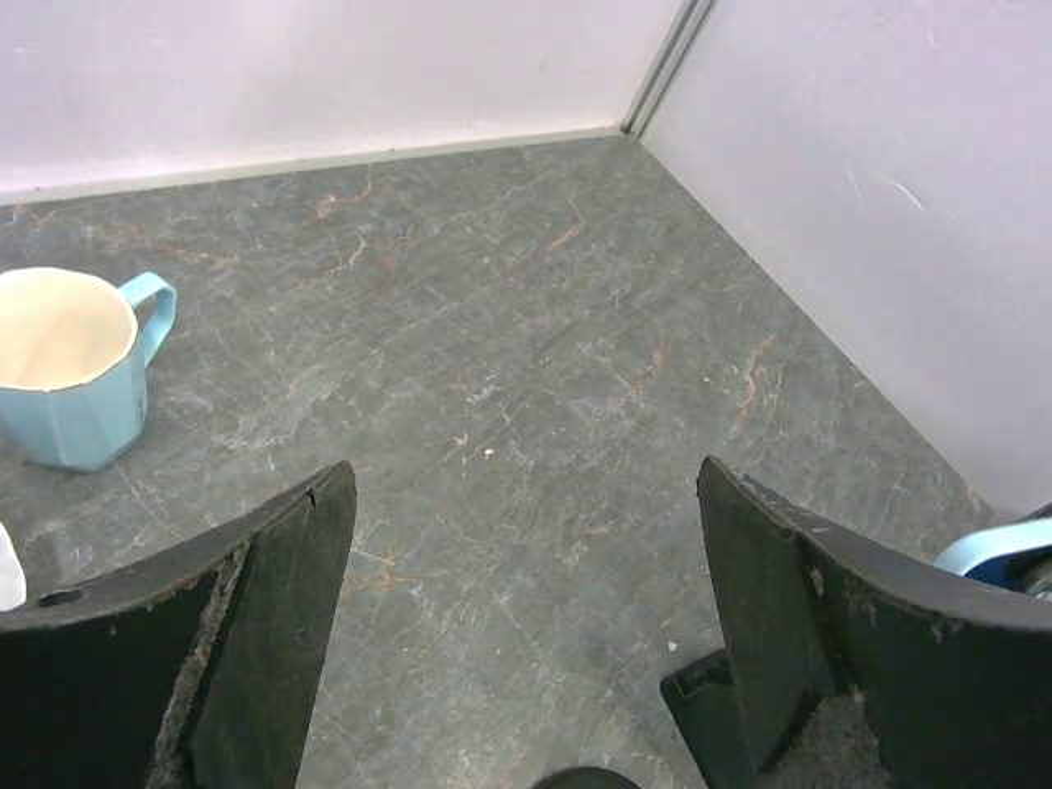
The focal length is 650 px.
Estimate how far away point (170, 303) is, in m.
0.407
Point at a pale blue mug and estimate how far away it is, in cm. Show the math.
Location: (74, 349)
Endpoints: (79, 470), (89, 275)
Size in the image = √((89 − 79)² + (470 − 275)²) = 195 px
Physical size ≈ 11.8 cm
Distance from the camera = focal length × physical size / size in the image = 650 × 11.8 / 195 = 39.3 cm
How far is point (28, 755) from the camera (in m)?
0.057
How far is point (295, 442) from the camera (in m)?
0.467
